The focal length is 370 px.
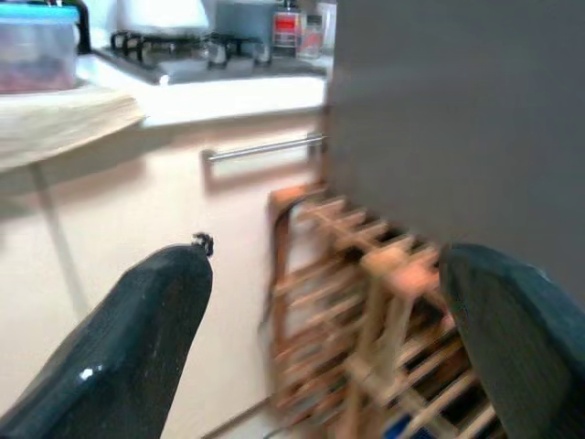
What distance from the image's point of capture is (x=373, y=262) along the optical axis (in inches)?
17.35

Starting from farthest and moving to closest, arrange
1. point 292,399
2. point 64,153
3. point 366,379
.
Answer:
1. point 292,399
2. point 366,379
3. point 64,153

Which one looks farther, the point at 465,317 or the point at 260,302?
the point at 260,302

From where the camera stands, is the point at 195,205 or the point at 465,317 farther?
the point at 195,205

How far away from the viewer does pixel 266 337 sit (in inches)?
30.21

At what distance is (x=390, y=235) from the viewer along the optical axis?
1.726 feet

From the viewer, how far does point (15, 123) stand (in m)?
0.348

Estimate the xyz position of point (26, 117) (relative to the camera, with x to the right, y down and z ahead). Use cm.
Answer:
(-25.7, -9.8, 35.2)

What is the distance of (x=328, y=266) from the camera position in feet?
2.379

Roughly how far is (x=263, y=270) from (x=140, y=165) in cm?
29.5

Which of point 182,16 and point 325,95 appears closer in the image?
point 325,95

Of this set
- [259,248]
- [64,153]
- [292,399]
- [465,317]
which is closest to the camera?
[465,317]

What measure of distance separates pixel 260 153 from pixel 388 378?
353mm

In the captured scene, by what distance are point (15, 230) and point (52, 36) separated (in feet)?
0.694

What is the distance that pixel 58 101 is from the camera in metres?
0.369

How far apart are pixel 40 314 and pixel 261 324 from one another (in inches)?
15.00

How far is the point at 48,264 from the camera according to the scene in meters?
0.445

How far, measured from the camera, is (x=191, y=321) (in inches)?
3.57

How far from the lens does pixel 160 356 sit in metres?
0.069

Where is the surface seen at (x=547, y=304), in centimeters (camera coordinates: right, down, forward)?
(4.4, 1.5, 6.5)

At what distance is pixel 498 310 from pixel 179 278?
0.065m

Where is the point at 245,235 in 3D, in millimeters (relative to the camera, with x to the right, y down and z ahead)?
(-83, 25, 609)
